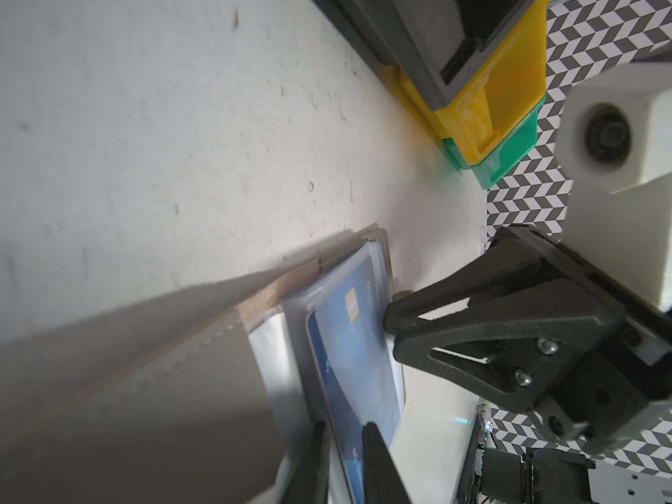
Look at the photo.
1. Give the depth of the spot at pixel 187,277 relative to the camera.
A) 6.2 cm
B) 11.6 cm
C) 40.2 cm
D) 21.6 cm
A
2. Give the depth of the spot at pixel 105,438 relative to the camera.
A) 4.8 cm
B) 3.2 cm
A
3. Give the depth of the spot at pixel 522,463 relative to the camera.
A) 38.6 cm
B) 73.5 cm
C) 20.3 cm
A
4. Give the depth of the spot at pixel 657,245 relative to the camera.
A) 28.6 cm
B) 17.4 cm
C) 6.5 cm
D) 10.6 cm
D
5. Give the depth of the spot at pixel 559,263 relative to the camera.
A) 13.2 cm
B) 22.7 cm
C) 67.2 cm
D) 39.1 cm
A
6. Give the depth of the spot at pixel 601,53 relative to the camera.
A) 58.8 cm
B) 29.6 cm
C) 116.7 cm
A
